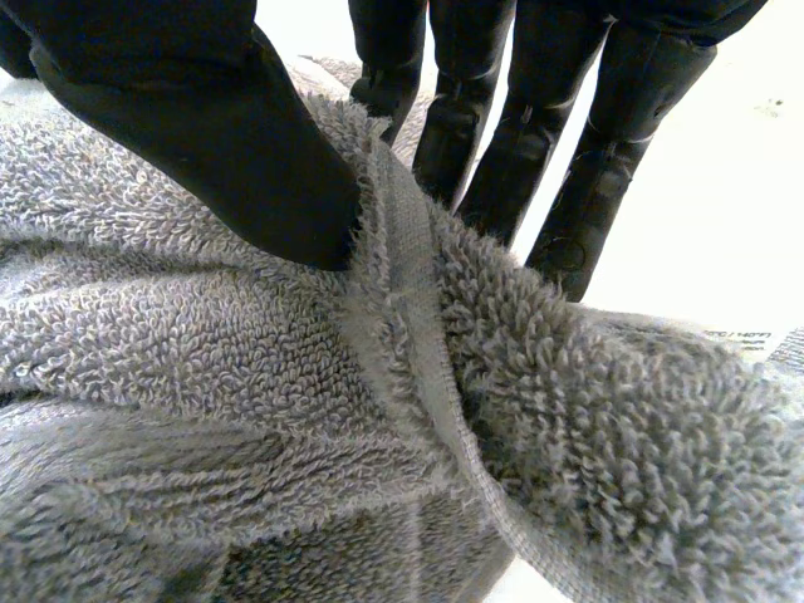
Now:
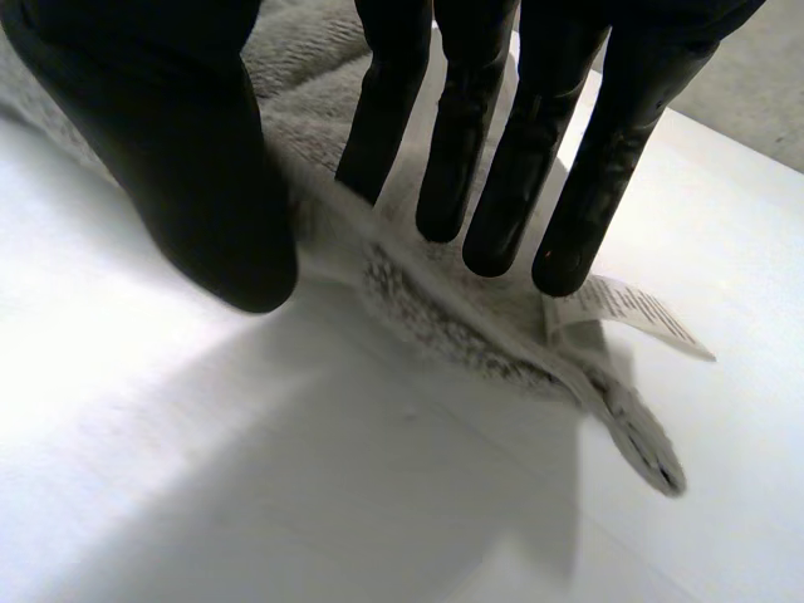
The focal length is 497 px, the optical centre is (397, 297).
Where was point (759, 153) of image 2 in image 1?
out of view
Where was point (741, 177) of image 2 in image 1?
out of view
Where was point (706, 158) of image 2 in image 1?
out of view
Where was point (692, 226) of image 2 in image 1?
[801, 318]
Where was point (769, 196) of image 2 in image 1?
out of view
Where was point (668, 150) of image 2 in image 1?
[783, 242]
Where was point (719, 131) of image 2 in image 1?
out of view
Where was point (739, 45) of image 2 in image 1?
out of view
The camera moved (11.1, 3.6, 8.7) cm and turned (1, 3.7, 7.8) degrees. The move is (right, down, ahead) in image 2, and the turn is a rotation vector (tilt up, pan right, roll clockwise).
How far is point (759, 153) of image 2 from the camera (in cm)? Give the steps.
Match in image 1: out of view, so can't triangulate
Depth by eye: about 50.9 cm
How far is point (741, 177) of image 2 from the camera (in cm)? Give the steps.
Match in image 1: out of view, so can't triangulate
Depth by eye: about 46.5 cm
